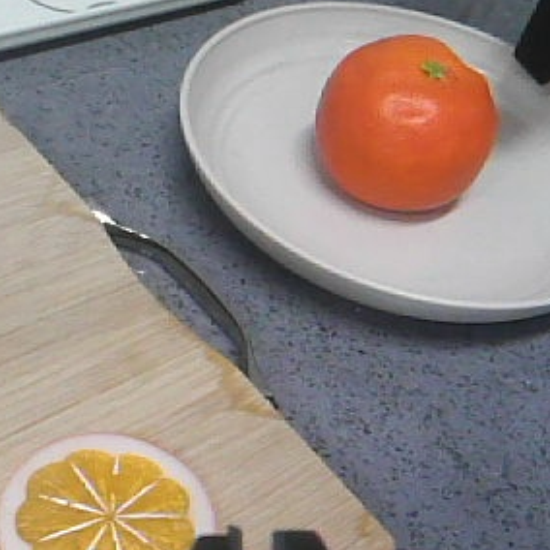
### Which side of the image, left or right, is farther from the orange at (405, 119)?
Left.

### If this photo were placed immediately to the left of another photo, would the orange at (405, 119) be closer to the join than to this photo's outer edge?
Yes.

